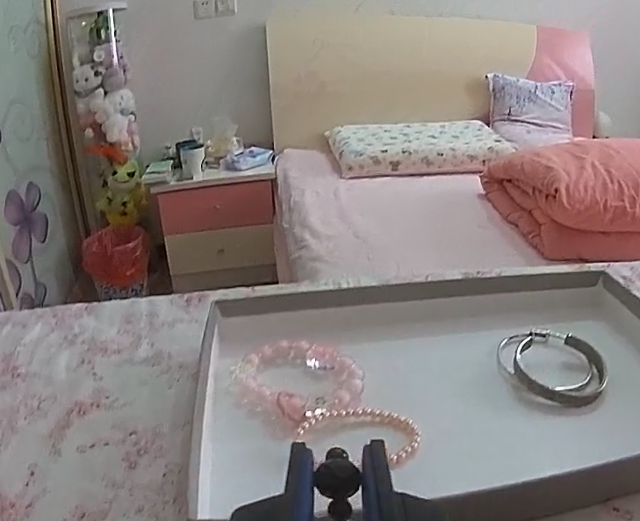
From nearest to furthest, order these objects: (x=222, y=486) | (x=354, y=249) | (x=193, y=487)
(x=193, y=487), (x=222, y=486), (x=354, y=249)

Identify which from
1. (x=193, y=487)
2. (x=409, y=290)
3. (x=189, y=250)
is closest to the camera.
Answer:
(x=193, y=487)

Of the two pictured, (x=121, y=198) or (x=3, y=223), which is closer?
(x=3, y=223)

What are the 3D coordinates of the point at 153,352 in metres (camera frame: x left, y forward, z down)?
(0.129, 0.398, 0.069)

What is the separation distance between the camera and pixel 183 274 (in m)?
2.095

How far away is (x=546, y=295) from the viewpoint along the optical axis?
1.369 feet

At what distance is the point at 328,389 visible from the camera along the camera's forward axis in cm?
33.8

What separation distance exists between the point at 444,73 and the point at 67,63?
5.201ft

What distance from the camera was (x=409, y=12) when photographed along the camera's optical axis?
215.0cm

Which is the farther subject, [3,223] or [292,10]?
[292,10]

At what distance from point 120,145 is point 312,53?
2.804 feet

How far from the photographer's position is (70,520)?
244 mm

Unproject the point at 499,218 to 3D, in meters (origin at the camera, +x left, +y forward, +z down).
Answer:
(-0.520, 1.508, -0.131)

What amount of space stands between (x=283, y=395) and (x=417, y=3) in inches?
87.73

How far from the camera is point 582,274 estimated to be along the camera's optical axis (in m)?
0.418

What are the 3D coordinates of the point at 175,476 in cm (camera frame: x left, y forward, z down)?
(8.2, 27.7, 11.9)

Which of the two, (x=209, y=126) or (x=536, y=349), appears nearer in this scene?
(x=536, y=349)

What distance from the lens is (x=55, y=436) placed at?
12.12 inches

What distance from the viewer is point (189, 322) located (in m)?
0.436

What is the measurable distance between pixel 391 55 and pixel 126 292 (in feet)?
4.693

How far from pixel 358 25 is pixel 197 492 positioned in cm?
217.2

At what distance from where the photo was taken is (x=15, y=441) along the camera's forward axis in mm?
302

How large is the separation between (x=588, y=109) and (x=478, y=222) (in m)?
1.271
